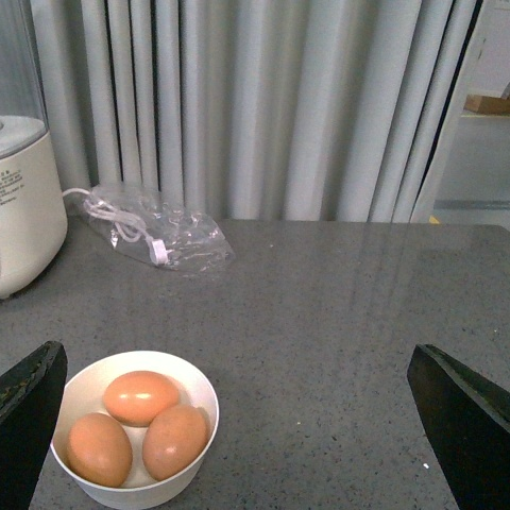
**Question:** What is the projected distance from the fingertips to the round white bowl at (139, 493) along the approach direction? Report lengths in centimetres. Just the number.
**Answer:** 7.5

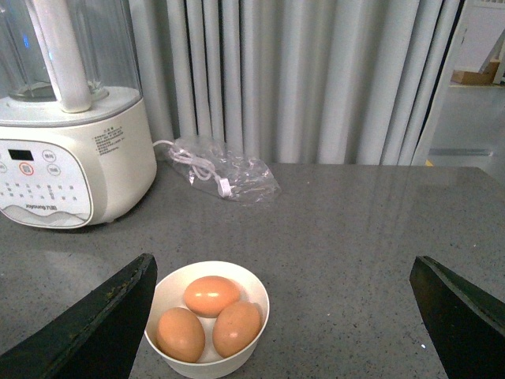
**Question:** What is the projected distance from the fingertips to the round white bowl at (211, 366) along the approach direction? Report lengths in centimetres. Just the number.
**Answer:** 7.4

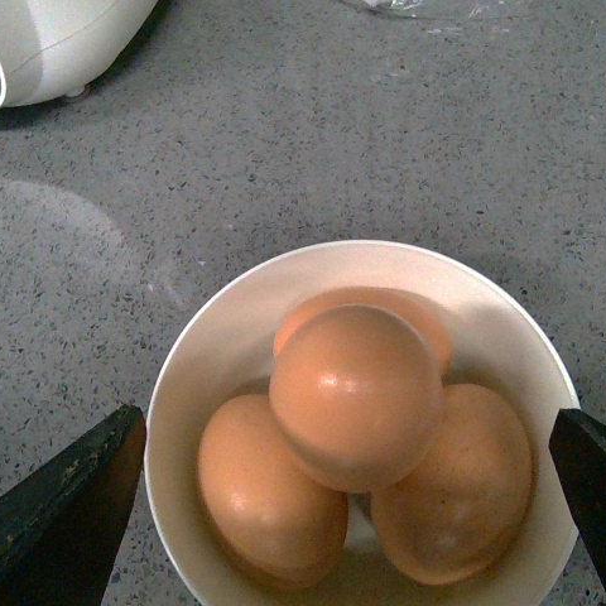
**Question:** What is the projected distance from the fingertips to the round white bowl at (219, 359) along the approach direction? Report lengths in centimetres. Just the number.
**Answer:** 5.6

